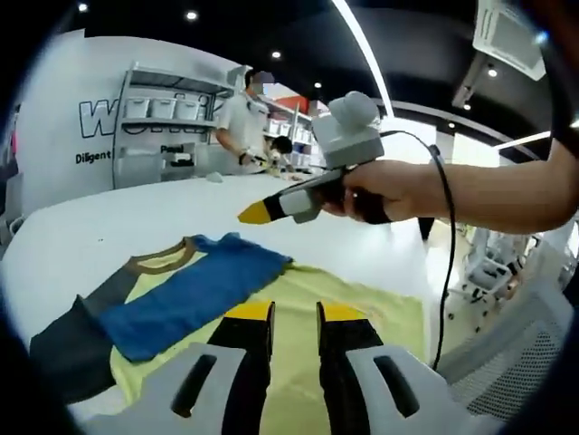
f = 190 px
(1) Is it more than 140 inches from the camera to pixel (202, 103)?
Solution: nope
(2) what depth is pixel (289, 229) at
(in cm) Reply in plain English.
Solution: The estimated depth of pixel (289, 229) from the camera is 49.5 centimeters.
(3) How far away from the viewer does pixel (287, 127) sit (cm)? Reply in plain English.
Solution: Along the camera's viewing axis, pixel (287, 127) is 349.1 centimeters out.
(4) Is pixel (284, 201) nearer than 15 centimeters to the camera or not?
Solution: nope
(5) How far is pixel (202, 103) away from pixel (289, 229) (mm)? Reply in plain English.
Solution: In the real scene, pixel (202, 103) and pixel (289, 229) are separated by 2990 millimeters, point to point.
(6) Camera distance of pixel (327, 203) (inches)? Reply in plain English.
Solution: From where the picture was taken, pixel (327, 203) is about 7.7 inches away.
